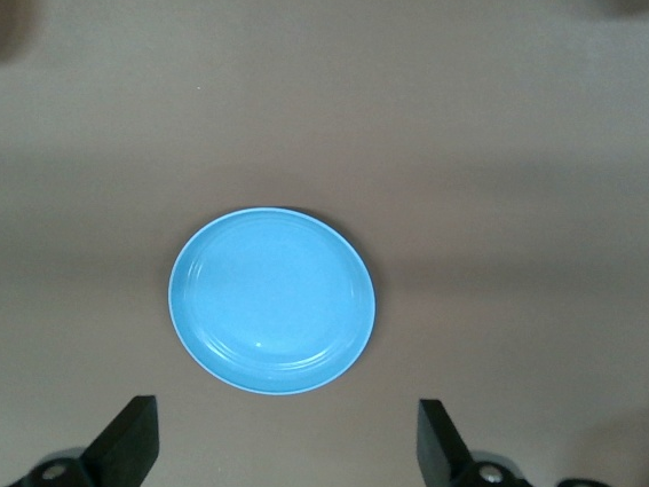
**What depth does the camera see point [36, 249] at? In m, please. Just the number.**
0.441

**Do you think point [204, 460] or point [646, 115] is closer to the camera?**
point [646, 115]

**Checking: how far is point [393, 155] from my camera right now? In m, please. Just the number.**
0.394

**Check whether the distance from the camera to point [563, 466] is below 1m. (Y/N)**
Y

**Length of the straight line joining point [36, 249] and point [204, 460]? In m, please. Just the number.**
0.304

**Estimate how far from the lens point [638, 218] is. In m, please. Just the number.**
0.402

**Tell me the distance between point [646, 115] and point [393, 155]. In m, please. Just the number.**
0.213

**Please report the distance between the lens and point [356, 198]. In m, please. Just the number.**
0.408

